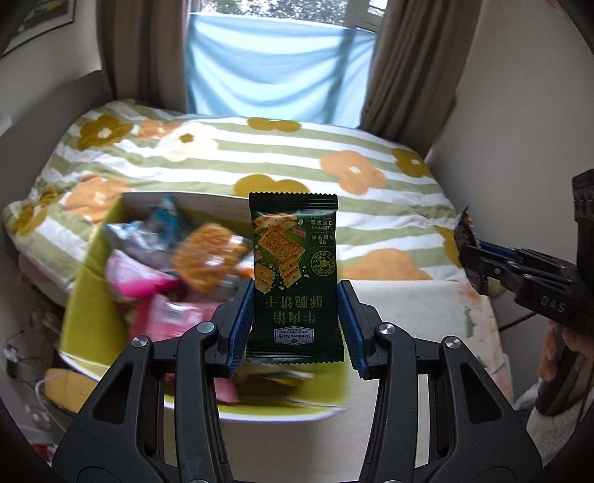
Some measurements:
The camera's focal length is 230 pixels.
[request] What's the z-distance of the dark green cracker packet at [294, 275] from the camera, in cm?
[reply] 12.0cm
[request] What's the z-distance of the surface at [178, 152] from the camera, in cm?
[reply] 78.8cm
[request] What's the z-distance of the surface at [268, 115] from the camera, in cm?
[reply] 125.8cm
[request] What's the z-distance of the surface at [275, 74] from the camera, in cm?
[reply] 108.6cm
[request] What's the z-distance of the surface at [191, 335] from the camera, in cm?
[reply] 7.3cm
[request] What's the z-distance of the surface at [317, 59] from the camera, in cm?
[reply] 103.1cm
